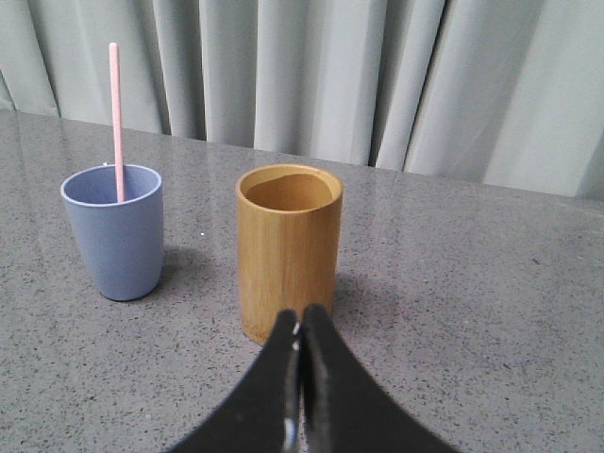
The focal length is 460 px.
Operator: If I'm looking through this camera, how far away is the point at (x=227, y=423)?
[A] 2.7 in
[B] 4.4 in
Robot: A
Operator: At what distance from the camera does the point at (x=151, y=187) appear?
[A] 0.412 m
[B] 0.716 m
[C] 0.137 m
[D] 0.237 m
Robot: A
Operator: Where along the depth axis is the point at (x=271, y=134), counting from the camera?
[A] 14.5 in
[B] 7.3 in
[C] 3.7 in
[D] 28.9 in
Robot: D
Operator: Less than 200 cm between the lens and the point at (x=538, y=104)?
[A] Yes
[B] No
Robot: A
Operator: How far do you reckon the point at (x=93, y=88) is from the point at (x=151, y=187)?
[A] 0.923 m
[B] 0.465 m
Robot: B
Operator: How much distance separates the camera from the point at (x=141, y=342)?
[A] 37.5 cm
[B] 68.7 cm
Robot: A
